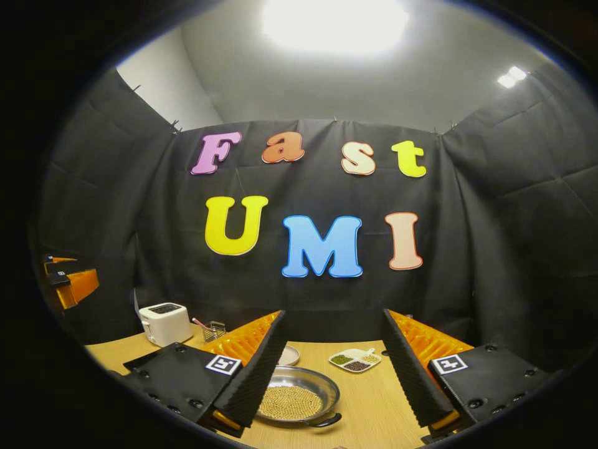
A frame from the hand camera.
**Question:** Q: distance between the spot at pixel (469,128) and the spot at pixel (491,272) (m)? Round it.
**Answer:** Approximately 0.98 meters.

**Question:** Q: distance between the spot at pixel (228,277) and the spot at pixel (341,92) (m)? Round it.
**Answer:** Approximately 2.50 meters.

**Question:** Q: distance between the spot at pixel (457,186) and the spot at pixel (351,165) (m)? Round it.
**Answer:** Approximately 0.64 meters.

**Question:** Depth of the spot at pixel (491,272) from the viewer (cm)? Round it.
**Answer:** It's roughly 52 centimeters from the lens.

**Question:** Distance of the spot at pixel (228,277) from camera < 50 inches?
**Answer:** yep

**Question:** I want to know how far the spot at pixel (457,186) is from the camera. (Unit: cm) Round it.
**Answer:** Depth: 86 centimeters.

